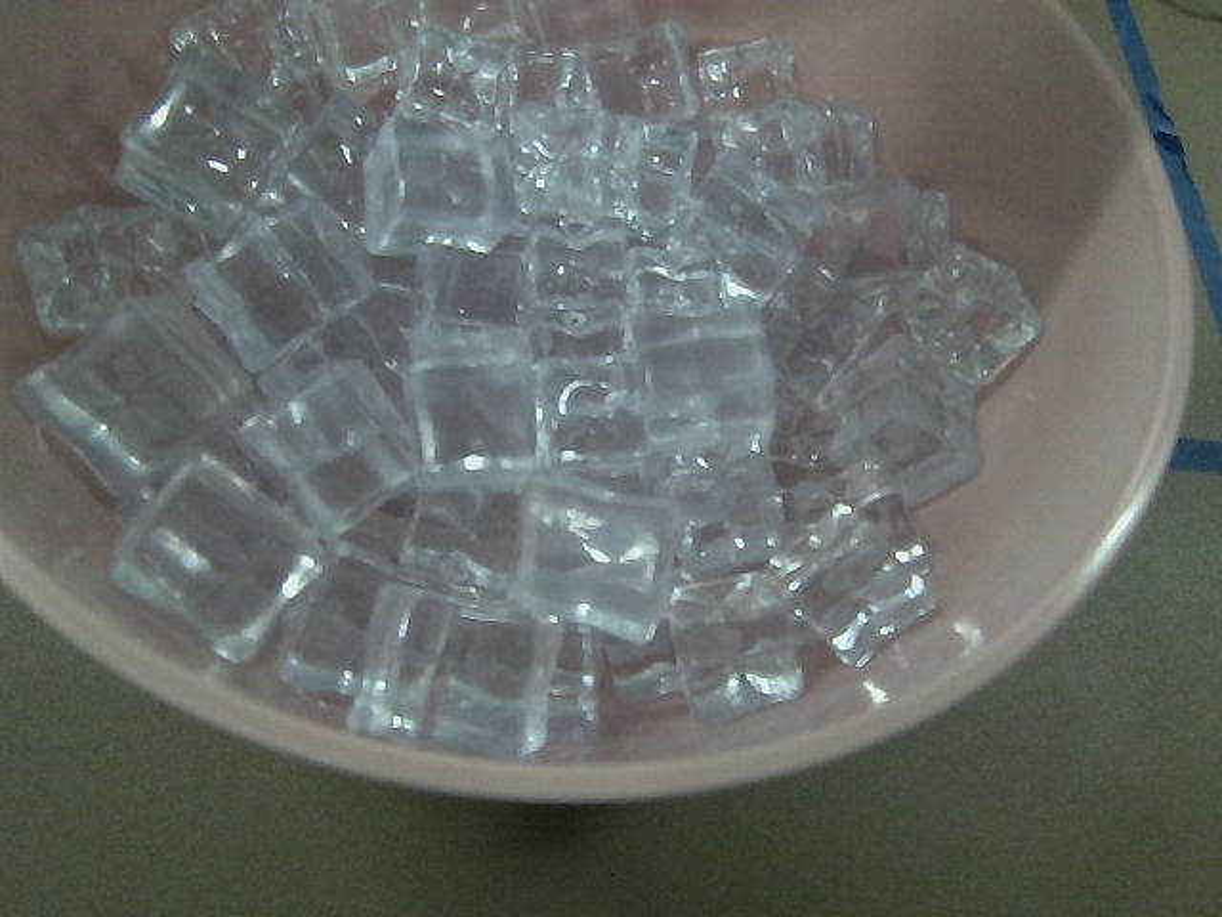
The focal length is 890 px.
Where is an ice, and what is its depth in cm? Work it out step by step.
Location: (210, 553)
Endpoints: (143, 506), (283, 608)
Apparent size = sqrt((283 - 143)**2 + (608 - 506)**2) = 173 px
True size ~ 2.4 cm
Depth = focal length * true size / apparent size = 890 * 2.4 / 173 = 12.3 cm
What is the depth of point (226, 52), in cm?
17.8
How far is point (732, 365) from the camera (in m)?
0.171
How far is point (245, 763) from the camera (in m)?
0.181
